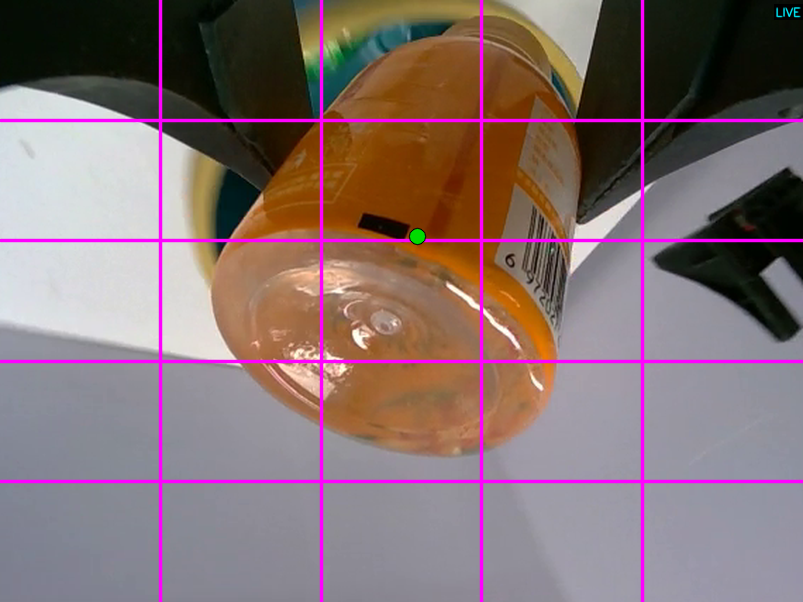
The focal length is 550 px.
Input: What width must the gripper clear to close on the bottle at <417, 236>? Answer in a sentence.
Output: The estimated width of the bottle at <417, 236> is 2.1 inches.
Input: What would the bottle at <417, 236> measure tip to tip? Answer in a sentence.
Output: In real life, the bottle at <417, 236> is about 3.4 inches long.
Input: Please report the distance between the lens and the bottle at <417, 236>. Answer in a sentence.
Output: The bottle at <417, 236> sits 3.0 inches from the camera.
